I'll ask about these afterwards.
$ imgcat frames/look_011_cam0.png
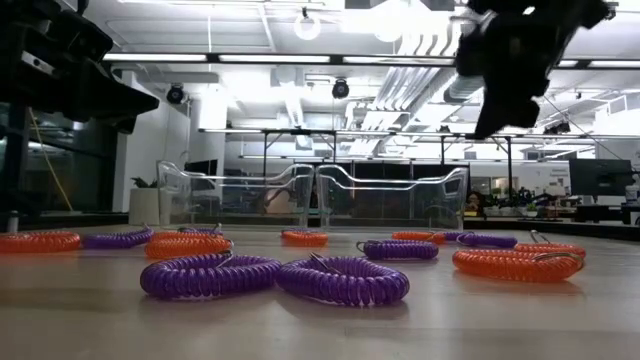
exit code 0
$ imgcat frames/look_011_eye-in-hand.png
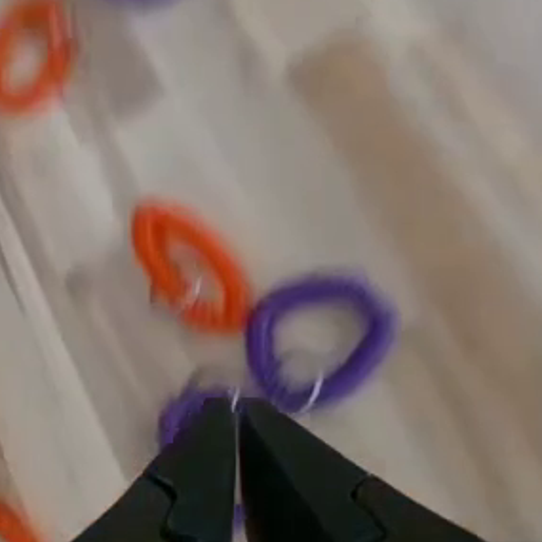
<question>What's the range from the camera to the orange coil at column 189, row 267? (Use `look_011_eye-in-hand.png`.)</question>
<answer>248 mm</answer>
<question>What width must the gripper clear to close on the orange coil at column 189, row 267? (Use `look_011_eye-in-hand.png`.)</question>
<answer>35 mm</answer>
